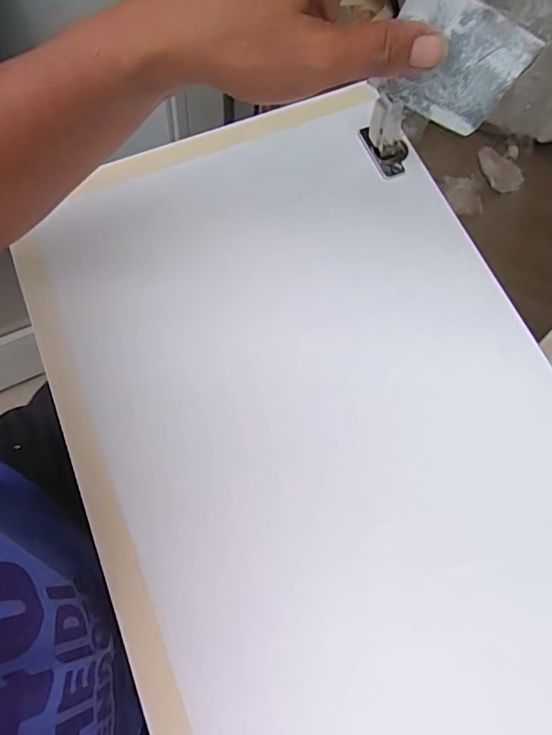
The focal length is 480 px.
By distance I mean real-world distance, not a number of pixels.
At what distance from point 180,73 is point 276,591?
17.60 inches

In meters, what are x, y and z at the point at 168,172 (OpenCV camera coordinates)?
(-0.099, -0.179, 0.434)

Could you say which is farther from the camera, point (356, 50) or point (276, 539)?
point (276, 539)

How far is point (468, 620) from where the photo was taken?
44.5 centimetres

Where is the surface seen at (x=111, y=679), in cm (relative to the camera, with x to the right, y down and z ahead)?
(-10.6, 20.2, 31.3)

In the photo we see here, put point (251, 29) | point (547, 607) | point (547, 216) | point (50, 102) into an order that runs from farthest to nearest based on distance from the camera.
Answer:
point (547, 216), point (547, 607), point (50, 102), point (251, 29)

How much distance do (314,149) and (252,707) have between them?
507 millimetres

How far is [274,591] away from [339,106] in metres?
0.482

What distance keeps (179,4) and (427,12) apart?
0.368 ft

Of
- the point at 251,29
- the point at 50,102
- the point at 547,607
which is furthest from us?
the point at 547,607

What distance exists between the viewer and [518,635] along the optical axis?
43.0cm

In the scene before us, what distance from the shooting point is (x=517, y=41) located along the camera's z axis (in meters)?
0.210

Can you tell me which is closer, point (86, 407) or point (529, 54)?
point (529, 54)

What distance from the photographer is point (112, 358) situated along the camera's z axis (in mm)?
457

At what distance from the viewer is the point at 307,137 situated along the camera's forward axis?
446 mm

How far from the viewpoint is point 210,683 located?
1.440ft

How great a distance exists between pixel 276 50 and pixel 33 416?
0.401m

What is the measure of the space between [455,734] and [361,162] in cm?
49.5

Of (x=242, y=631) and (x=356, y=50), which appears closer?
(x=356, y=50)

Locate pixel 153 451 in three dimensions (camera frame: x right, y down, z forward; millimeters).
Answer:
(-126, 86, 492)

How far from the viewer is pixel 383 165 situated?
45.1cm

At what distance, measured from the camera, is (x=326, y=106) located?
1.510ft

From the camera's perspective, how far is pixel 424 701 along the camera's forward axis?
41.4 cm
